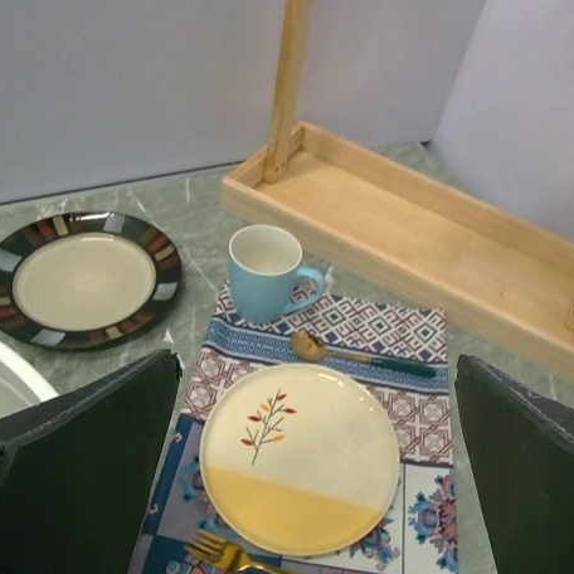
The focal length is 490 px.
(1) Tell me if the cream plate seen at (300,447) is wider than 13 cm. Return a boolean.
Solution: True
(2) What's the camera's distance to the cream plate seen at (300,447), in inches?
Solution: 20.4 in
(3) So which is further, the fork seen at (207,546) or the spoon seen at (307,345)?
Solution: The spoon
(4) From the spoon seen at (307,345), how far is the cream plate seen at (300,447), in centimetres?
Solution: 12.4 cm
